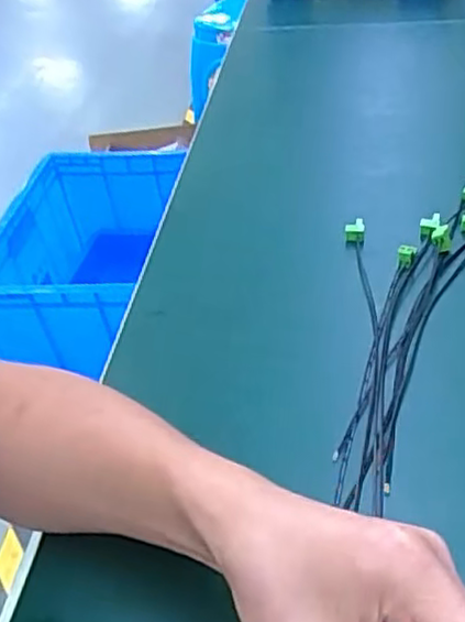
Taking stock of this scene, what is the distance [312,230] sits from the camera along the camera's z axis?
724 millimetres

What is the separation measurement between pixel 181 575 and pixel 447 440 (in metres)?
0.18

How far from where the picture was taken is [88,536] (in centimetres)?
41.7

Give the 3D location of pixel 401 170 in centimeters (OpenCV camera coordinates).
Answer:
(16.2, -13.5, 69.3)

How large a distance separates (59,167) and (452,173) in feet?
2.71

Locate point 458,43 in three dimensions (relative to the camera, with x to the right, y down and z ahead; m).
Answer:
(0.281, -0.332, 0.889)

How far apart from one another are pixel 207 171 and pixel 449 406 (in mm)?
416

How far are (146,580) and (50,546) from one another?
59 millimetres

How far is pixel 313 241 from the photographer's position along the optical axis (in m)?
0.72

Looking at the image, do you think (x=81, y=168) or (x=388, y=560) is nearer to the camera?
(x=388, y=560)

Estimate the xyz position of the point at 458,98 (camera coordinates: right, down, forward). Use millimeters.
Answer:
(239, -224, 757)

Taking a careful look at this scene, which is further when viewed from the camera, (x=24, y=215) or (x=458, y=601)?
(x=24, y=215)

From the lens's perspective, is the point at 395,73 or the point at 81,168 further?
the point at 81,168

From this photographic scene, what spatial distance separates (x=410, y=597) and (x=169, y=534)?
5.40 inches

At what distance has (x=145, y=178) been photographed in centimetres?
130.9

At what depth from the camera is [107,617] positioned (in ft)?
1.27

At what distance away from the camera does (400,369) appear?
1.606 feet

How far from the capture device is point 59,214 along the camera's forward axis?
1.36 m

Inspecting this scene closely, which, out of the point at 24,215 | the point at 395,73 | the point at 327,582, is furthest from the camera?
the point at 24,215

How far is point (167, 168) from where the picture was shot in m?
1.31

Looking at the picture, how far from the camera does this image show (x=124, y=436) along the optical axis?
0.38m

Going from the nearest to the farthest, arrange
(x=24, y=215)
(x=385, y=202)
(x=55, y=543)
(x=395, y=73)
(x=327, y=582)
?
(x=327, y=582) → (x=55, y=543) → (x=385, y=202) → (x=395, y=73) → (x=24, y=215)

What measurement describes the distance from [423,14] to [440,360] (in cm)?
63.7
